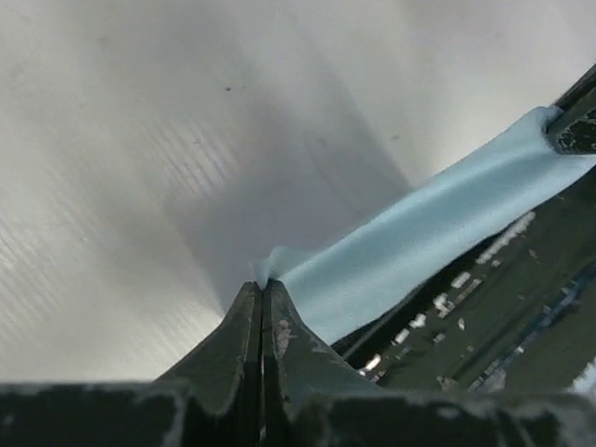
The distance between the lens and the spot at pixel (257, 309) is 116 millimeters.
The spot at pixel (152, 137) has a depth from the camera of 203 millimeters.
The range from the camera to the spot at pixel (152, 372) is 213 millimeters.
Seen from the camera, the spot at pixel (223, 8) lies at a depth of 210 millimeters.
